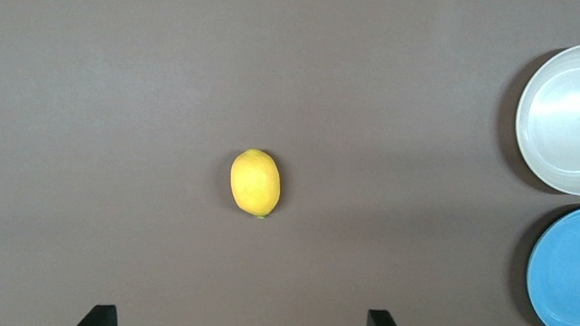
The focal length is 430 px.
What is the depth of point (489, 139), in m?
0.57
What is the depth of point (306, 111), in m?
0.57
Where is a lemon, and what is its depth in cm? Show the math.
Pixel: (256, 183)
Edges: (256, 149), (256, 216)
Size in pixels = 216 - 149 = 67 px
Real size ≈ 8.5 cm
Distance = focal length × real size / size in pixels = 430 × 8.5 / 67 = 54.6 cm
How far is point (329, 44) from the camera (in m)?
0.56
